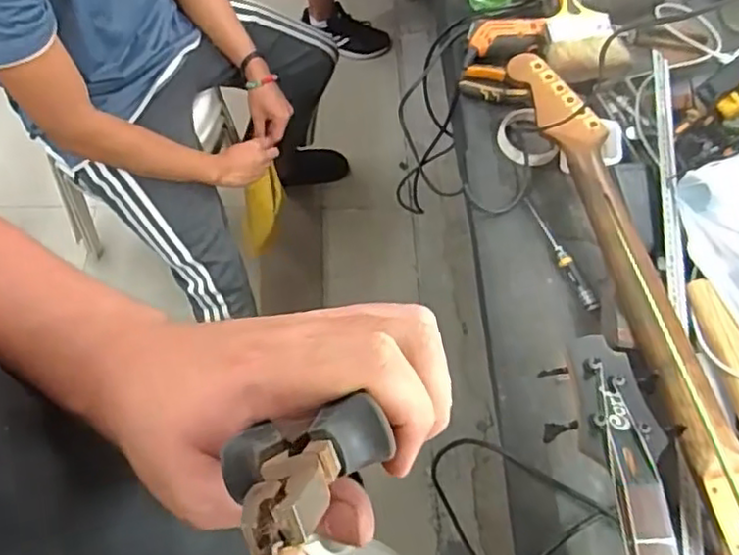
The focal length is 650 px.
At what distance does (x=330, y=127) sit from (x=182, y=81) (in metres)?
0.812

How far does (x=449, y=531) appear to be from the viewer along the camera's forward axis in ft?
4.599

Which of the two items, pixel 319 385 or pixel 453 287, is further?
pixel 453 287

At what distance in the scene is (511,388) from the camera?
0.763 meters

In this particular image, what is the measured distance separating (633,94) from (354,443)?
88.4 cm

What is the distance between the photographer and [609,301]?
2.579 feet

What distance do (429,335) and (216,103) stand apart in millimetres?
1161

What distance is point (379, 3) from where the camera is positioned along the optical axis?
209.9 centimetres

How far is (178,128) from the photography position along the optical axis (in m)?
1.137

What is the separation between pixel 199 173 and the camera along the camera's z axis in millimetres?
1078

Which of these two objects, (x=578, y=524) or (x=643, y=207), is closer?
(x=578, y=524)

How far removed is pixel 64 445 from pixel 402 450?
0.157 m

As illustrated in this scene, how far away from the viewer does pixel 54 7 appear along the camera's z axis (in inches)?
33.72

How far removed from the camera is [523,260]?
83.7 centimetres

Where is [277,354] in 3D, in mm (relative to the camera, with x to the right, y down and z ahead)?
(-33, 27, 230)

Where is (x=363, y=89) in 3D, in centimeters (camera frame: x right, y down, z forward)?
(-2.1, -56.2, 194.7)

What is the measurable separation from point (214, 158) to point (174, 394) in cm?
91.1

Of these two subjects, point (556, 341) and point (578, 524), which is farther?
point (556, 341)

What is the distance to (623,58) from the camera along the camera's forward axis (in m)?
0.924

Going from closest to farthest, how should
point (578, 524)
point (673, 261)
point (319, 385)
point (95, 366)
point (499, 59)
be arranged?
1. point (319, 385)
2. point (95, 366)
3. point (578, 524)
4. point (673, 261)
5. point (499, 59)

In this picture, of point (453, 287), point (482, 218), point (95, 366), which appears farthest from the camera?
point (453, 287)

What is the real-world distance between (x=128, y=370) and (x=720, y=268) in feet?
2.383

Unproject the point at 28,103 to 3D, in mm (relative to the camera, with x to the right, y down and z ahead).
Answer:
(-469, -240, 870)
